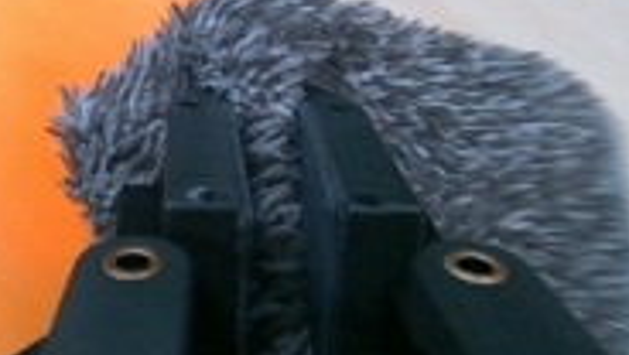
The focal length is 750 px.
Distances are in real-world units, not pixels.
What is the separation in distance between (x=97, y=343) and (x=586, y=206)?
0.267 feet

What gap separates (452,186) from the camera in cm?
11.3

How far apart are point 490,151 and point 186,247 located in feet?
0.187

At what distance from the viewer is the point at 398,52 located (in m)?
0.110

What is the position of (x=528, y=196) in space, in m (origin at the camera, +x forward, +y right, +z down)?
(0.115, 0.030, 0.002)

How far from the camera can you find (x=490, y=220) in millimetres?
114

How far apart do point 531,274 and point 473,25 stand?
0.916 ft

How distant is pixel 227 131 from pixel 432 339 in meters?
0.035

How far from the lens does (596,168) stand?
11.8 cm

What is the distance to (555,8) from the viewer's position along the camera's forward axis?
0.347 metres

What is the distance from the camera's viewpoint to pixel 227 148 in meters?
0.083

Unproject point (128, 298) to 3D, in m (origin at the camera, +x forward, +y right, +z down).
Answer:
(0.063, -0.016, 0.010)

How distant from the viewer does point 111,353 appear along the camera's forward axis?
0.057 meters

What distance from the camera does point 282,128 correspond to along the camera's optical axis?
0.098 meters

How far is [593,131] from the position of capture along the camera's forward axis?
11.9 centimetres

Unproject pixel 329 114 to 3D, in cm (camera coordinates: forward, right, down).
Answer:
(9.4, 0.2, -0.8)
